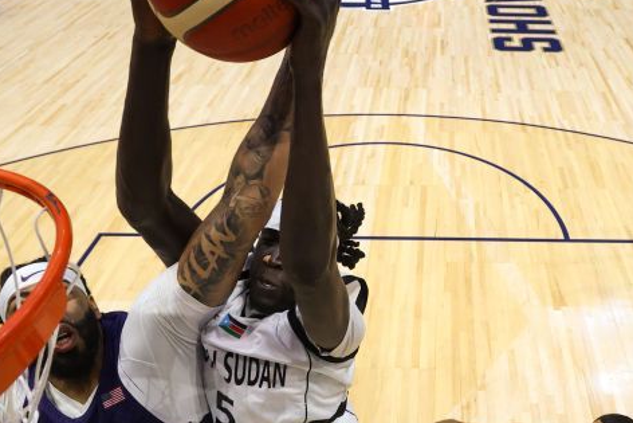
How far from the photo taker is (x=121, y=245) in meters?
5.63

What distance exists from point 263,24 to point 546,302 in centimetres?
377

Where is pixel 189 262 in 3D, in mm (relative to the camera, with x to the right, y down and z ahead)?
(-274, 115, 1728)

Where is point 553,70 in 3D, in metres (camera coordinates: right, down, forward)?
(2.77, -1.65, 8.32)

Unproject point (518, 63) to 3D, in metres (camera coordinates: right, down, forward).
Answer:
(2.40, -1.76, 8.54)

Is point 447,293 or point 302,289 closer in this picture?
point 302,289

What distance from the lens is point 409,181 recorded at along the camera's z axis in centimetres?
618

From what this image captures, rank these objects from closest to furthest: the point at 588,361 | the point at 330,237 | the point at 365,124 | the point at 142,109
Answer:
the point at 330,237, the point at 142,109, the point at 588,361, the point at 365,124

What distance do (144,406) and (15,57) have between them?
8.48 m

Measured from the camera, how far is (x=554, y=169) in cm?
624

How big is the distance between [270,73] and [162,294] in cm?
715

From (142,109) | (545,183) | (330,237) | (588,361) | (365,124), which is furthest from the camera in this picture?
(365,124)

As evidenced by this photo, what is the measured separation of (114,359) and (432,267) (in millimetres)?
3461

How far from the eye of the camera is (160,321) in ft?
6.08

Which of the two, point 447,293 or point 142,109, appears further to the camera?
point 447,293

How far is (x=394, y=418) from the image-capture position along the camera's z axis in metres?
3.98

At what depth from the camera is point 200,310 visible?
1812mm

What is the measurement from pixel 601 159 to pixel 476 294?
2.37 meters

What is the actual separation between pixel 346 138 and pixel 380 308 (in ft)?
8.18

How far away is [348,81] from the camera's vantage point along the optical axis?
27.1 feet

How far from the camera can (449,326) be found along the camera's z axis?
15.1ft

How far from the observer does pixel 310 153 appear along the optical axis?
1335 millimetres
